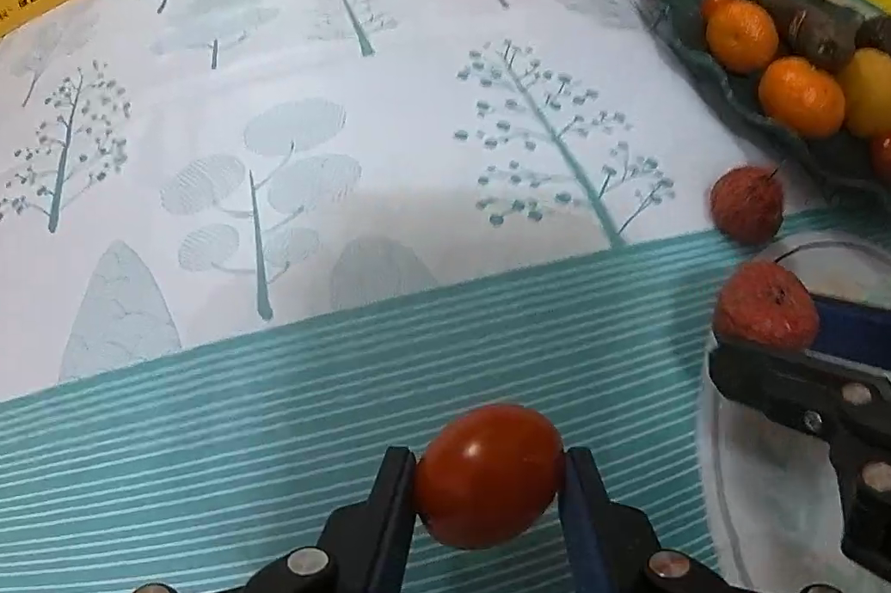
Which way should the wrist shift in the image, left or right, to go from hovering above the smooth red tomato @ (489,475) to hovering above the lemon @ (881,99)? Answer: Right
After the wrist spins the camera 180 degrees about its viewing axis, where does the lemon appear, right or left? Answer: Left
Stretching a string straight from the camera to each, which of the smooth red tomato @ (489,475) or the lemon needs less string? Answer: The smooth red tomato
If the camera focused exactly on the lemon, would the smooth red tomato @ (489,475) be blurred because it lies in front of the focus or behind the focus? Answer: In front of the focus
